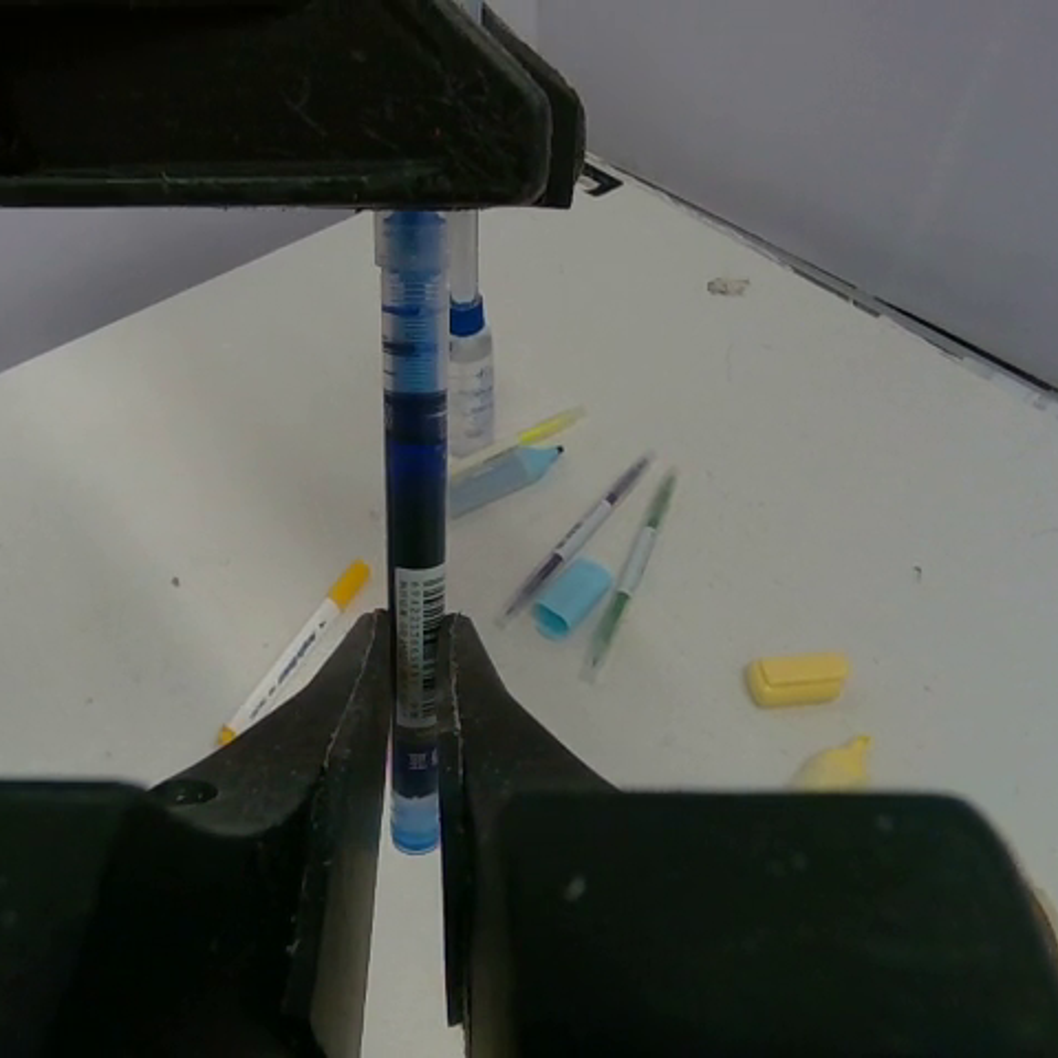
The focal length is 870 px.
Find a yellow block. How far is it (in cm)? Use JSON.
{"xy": [807, 677], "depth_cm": 41.2}
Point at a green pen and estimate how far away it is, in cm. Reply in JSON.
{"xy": [631, 574], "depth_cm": 47.1}
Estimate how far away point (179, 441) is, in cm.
55.6
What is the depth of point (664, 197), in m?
0.71
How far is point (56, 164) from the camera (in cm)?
11.0
